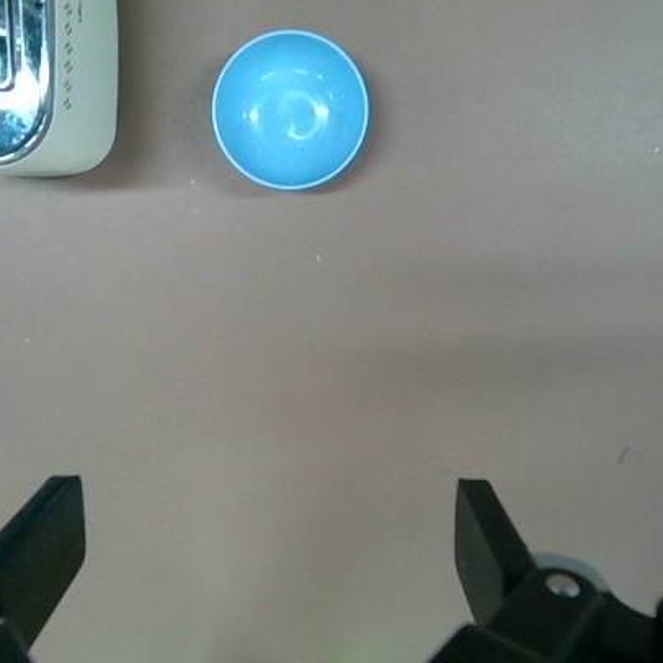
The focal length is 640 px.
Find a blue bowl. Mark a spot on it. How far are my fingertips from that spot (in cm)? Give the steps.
Where the fingertips would meet: at (269, 517), depth ≈ 16.4 cm
Blue bowl: at (291, 100), depth ≈ 58.5 cm
Forward = object depth − fingertip depth = 58.5 − 16.4 = 42.1 cm
Right of the fingertips ≈ -0.6 cm
Down from the fingertips ≈ -22.6 cm
Distance = √(forward² + right² + down²) = √(42.1² + (-0.6)² + (-22.6)²) = 47.8 cm
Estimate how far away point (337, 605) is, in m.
0.665
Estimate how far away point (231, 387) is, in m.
0.632
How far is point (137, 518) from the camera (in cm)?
64.9
